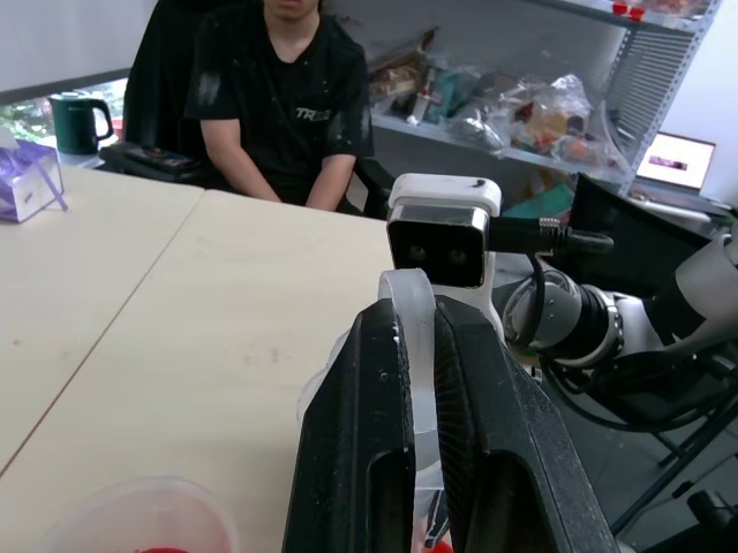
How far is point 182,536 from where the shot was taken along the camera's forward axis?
0.218 meters

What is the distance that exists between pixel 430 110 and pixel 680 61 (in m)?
0.710

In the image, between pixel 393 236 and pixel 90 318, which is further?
pixel 90 318

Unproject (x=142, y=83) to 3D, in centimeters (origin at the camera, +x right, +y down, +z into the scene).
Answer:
(-55.4, -48.2, 110.0)

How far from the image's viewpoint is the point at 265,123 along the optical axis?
1012mm

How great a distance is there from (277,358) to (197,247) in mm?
211

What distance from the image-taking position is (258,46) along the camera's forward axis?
0.964 meters

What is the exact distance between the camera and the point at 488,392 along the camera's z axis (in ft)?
0.216

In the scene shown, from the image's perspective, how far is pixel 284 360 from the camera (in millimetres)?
394

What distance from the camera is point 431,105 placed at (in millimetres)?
1470

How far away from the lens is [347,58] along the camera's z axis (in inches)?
40.52

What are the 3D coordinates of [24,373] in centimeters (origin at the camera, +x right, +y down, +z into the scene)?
(-25.3, 6.9, 33.1)

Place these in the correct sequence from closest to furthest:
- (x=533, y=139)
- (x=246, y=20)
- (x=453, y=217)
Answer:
(x=453, y=217) < (x=246, y=20) < (x=533, y=139)

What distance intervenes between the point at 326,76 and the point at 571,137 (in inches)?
32.11

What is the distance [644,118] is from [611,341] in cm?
133.4

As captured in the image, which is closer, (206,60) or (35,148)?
(35,148)

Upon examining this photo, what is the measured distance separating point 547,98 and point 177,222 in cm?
124.0

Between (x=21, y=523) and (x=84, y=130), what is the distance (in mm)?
1375

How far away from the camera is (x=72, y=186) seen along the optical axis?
0.590 metres

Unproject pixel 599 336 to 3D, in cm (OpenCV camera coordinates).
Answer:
(16.7, 4.1, 32.8)

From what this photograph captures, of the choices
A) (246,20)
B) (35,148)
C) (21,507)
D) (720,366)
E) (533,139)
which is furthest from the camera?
(533,139)

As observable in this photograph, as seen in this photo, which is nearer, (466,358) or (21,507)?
(466,358)

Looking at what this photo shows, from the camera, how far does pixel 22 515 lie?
0.253 metres
